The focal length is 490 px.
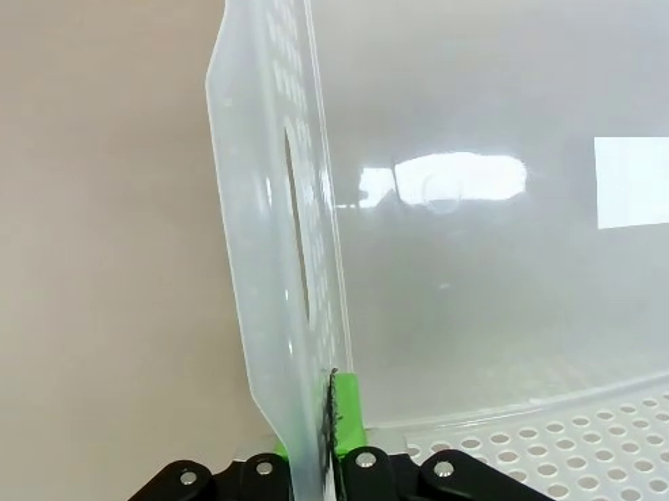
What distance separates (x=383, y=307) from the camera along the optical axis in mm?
197

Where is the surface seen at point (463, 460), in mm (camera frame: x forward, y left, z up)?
(96, -28, -45)

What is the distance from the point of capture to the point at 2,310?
22.9 centimetres

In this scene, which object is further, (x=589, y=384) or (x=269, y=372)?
(x=589, y=384)

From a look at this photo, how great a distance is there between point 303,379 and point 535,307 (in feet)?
0.429

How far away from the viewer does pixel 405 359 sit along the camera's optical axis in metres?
0.201

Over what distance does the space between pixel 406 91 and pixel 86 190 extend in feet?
0.494

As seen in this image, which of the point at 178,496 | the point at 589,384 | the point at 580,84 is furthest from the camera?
the point at 589,384

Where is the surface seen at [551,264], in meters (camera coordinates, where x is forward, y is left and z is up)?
(0.192, -0.091, -0.006)

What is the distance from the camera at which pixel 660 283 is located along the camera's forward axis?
0.195m

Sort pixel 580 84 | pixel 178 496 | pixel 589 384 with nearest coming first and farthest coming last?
1. pixel 178 496
2. pixel 580 84
3. pixel 589 384

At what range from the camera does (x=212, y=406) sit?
22.2 centimetres

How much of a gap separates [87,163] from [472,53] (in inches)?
6.91

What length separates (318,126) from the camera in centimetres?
18.3

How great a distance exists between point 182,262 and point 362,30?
0.124 m

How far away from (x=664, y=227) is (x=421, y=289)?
11.9 cm

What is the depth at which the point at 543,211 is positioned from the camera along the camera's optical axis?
0.187 m

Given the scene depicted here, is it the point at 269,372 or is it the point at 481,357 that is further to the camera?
the point at 481,357

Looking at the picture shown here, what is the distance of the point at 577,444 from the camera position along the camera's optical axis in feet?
0.567

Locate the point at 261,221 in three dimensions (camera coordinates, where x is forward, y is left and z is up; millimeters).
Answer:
(95, 14, 6)

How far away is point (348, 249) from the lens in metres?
0.193

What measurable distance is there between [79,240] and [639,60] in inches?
10.65

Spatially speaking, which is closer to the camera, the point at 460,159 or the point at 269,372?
the point at 269,372
